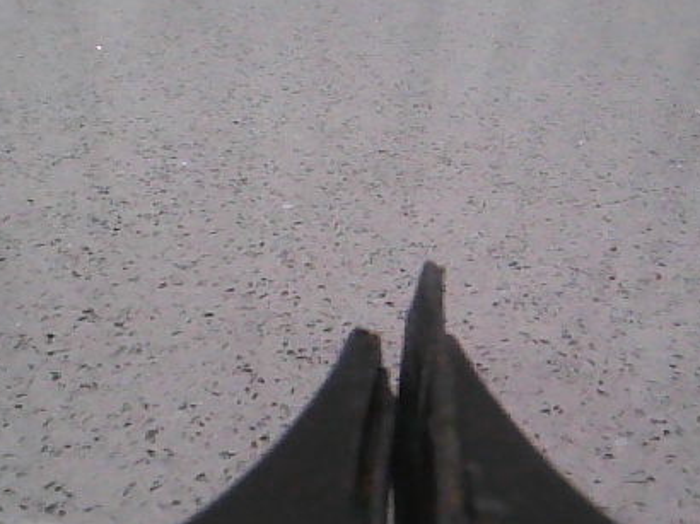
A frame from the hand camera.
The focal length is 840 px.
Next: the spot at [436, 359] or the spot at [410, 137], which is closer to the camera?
spot at [436, 359]
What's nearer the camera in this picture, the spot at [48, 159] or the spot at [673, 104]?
spot at [48, 159]
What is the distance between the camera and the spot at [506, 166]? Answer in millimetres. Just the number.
349
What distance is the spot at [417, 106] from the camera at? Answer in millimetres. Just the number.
402
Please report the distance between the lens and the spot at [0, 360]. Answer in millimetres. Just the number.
230
